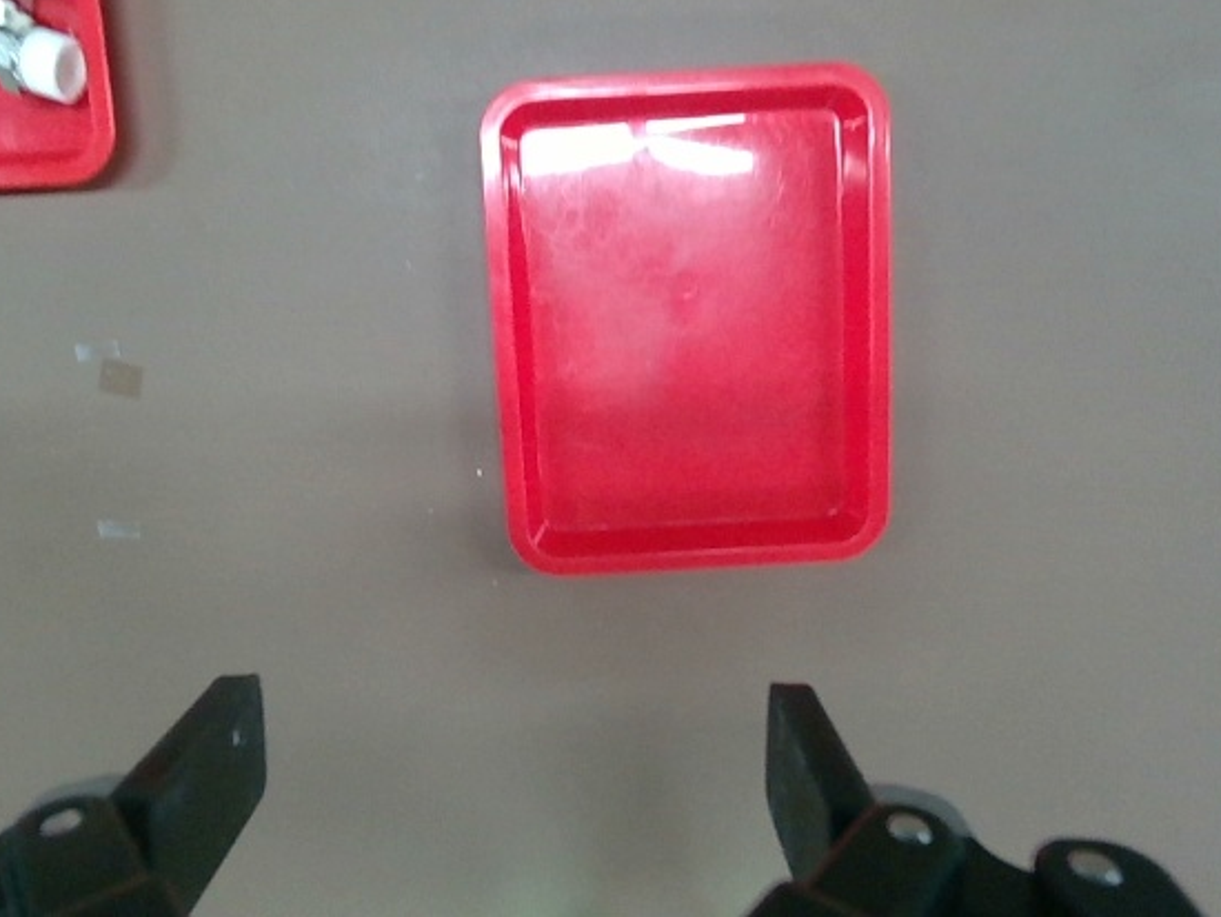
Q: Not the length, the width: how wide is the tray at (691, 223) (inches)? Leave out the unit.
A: 10.4
